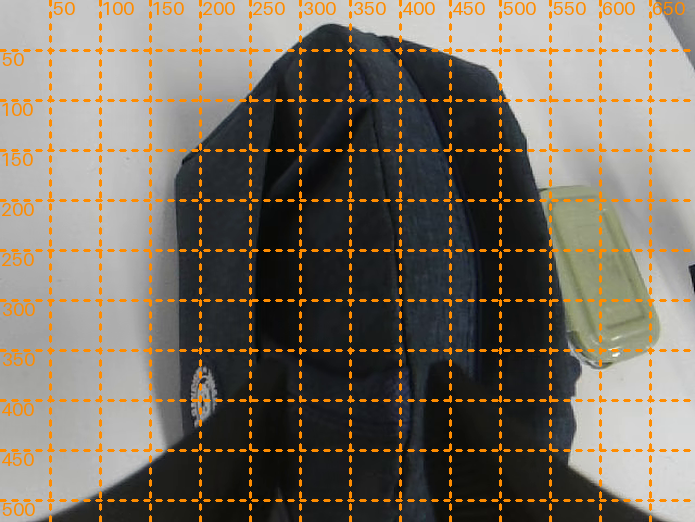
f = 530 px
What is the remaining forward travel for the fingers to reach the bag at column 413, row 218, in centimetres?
Around 6.6 cm to go.
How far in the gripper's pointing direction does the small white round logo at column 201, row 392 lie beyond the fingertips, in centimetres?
Approx. 11.0 cm.
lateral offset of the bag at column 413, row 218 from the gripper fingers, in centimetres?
1.8 cm right, more or less.
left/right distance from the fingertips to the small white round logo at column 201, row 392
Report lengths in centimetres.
Maybe 7.2 cm left.
